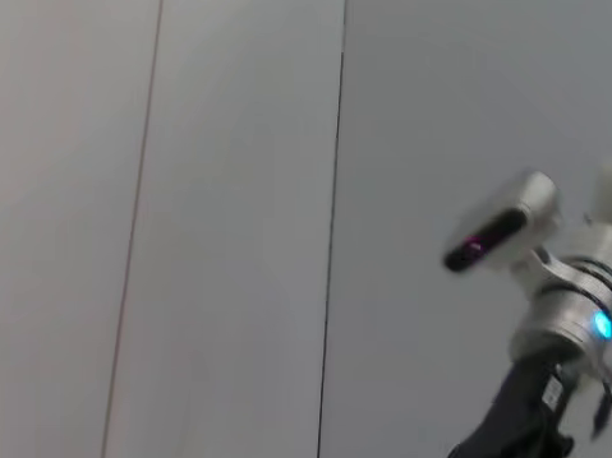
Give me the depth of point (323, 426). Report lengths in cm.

99.2 centimeters

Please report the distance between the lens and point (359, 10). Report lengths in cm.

110.1 centimeters

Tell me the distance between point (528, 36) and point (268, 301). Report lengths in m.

0.478 meters

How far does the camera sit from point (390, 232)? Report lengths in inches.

39.9 inches

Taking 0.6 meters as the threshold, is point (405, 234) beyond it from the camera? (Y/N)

Y

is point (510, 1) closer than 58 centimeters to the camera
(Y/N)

N

